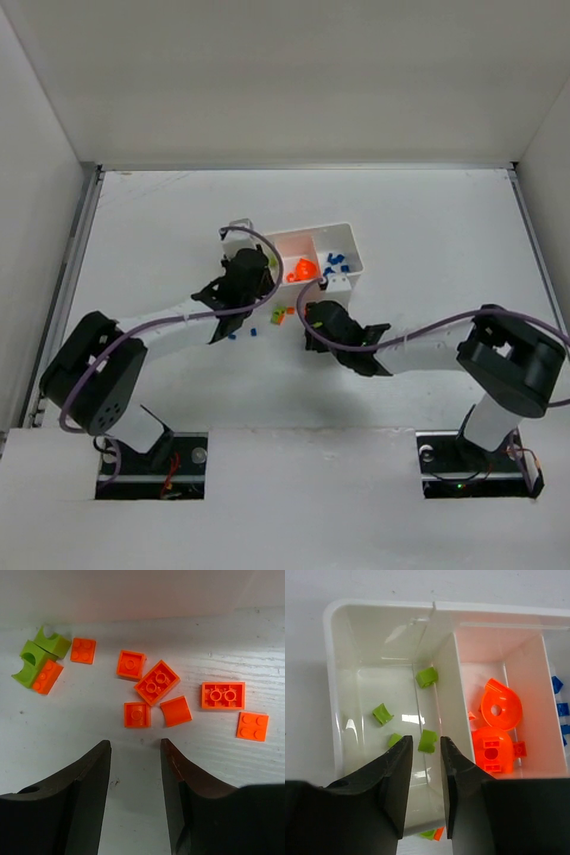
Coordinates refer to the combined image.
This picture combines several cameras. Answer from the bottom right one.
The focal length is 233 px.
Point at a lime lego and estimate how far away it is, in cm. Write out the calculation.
Location: (428, 735)
Edges: (425, 753), (430, 730)
Size in pixels = √((430 - 425)² + (753 - 730)²) = 24 px
Physical size ≈ 2.3 cm
Distance = focal length × physical size / size in pixels = 233 × 2.3 / 24 = 22.3 cm
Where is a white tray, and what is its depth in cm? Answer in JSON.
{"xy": [333, 689], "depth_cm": 13.3}
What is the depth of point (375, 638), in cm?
18.2
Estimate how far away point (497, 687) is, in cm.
24.2
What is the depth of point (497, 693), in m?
0.241
